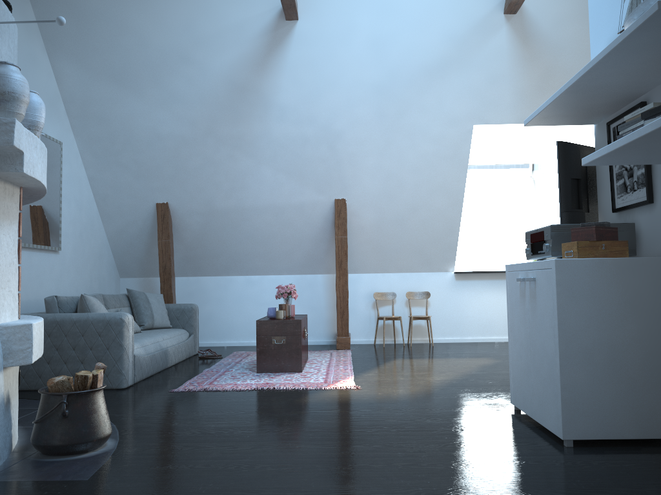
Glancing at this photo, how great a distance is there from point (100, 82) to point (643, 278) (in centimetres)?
561

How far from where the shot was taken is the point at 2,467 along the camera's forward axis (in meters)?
2.65

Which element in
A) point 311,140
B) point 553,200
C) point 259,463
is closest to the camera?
point 259,463

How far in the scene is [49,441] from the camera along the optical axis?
9.12 feet

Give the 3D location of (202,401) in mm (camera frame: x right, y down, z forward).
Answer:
(-912, 1096, 4074)

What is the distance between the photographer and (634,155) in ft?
8.62

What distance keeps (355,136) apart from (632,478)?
4.87 metres

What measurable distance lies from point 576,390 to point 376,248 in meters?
4.82

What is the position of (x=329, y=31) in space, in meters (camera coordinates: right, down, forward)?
(-0.01, -2.22, 5.86)

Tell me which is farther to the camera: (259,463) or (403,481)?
(259,463)

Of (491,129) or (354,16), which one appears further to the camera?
(491,129)

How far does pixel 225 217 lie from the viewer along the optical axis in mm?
7249

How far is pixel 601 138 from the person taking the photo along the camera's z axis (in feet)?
12.0

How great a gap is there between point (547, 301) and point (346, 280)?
4.32 metres

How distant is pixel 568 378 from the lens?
2807 mm

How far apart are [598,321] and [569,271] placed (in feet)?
0.92

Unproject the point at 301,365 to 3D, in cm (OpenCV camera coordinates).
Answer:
(-27, 109, 532)

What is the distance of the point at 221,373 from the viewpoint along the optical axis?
17.5ft

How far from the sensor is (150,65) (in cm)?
608

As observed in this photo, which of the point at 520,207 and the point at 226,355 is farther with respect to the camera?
the point at 520,207

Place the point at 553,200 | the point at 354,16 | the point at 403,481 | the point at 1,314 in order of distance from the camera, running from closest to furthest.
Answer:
the point at 403,481, the point at 1,314, the point at 354,16, the point at 553,200

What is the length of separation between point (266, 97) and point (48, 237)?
2727 millimetres

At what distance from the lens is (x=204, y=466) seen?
260 cm
